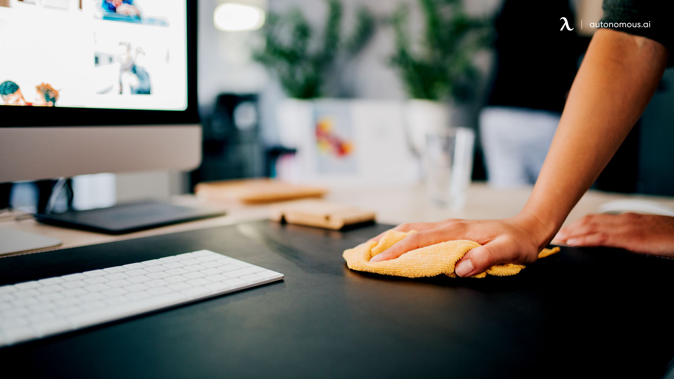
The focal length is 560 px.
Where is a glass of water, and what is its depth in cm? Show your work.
Position in the image: (449, 166)
Edges: (445, 207), (451, 128)
Size in pixels = sqrt((451 - 445)^2 + (207 - 128)^2) = 79 px
Physical size: about 13.2 cm
Depth = focal length * physical size / size in pixels = 560 * 13.2 / 79 = 93.6 cm
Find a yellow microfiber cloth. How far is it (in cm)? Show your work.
Position in the image: (422, 258)
Edges: (342, 254), (558, 250)
Size in pixels = sqrt((558 - 342)^2 + (254 - 250)^2) = 216 px
Physical size: about 21.1 cm
Depth = focal length * physical size / size in pixels = 560 * 21.1 / 216 = 54.7 cm
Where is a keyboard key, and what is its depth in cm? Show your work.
Position in the image: (125, 310)
Edges: (68, 322), (186, 297)
Size in pixels = sqrt((186 - 68)^2 + (322 - 297)^2) = 121 px
Physical size: about 9.5 cm
Depth = focal length * physical size / size in pixels = 560 * 9.5 / 121 = 44.0 cm
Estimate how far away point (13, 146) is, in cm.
62.7
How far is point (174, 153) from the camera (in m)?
0.793
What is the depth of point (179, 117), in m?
0.784
